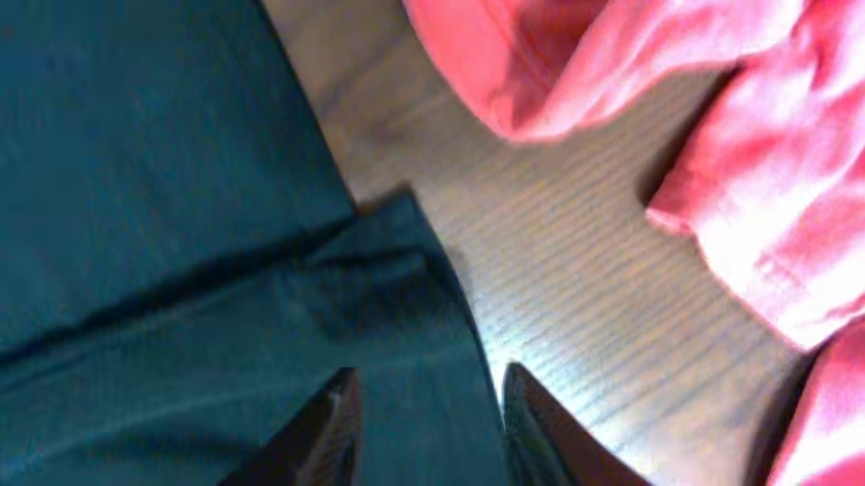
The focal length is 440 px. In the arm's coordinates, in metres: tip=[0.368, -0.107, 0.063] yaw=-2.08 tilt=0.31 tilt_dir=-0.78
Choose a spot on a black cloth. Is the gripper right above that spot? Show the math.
Black cloth: pixel (161, 270)
Spot straight below the gripper: (412, 307)
Gap right in the picture ≈ -0.091 m
Gap up in the picture ≈ 0.016 m
Picture right, in the arm's axes = (cos(yaw), sin(yaw)) = (cos(-2.08), sin(-2.08)) = (-0.487, -0.873)
Picture up, in the arm's axes = (-sin(yaw), cos(yaw)) = (0.873, -0.487)
Move = gap right × picture right + gap up × picture up = -0.091 × (-0.487, -0.873) + 0.016 × (0.873, -0.487) = (0.058, 0.072) m
Goal = tip + move = (0.368, -0.107) + (0.058, 0.072) = (0.426, -0.035) m
Length of the move = √(0.058² + 0.072²) = 0.092 m
Lined up (within 0.02 m)? 0.092 ≥ 0.02, so no
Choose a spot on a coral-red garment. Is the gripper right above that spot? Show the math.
Coral-red garment: pixel (703, 149)
Spot straight below the gripper: (412, 307)
Gap right in the picture ≈ 0.103 m
Gap up in the picture ≈ 0.060 m
Picture right, in the arm's axes = (cos(yaw), sin(yaw)) = (cos(-2.08), sin(-2.08)) = (-0.487, -0.873)
Picture up, in the arm's axes = (-sin(yaw), cos(yaw)) = (0.873, -0.487)
Move = gap right × picture right + gap up × picture up = 0.103 × (-0.487, -0.873) + 0.060 × (0.873, -0.487) = (0.002, -0.119) m
Goal = tip + move = (0.368, -0.107) + (0.002, -0.119) = (0.370, -0.226) m
Length of the move = √(0.002² + (-0.119)²) = 0.119 m
Lined up (within 0.02 m)? 0.119 ≥ 0.02, so no
